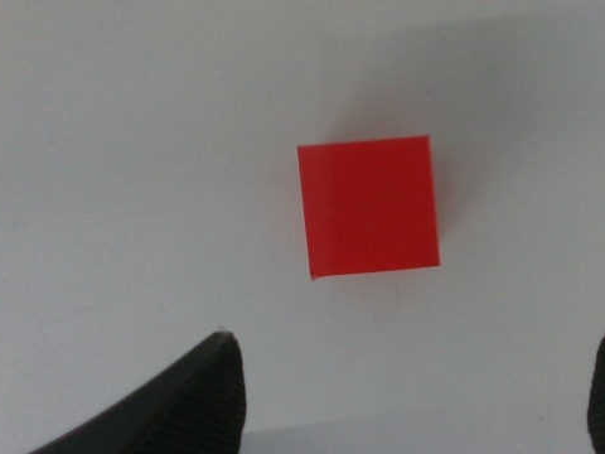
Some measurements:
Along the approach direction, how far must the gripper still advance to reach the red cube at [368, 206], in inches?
4.0 inches
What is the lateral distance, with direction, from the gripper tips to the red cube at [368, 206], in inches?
0.5 inches to the left
